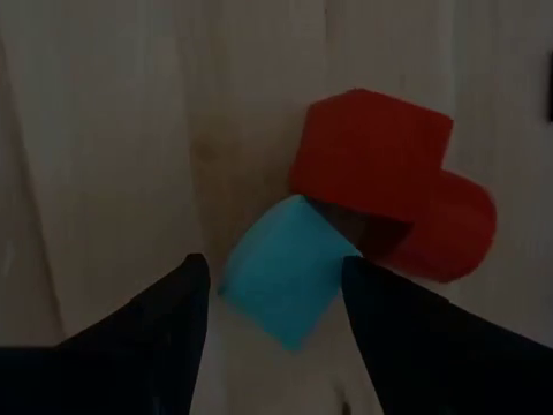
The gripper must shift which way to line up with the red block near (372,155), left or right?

Right.

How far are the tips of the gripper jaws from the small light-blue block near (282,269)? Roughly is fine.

9 mm.

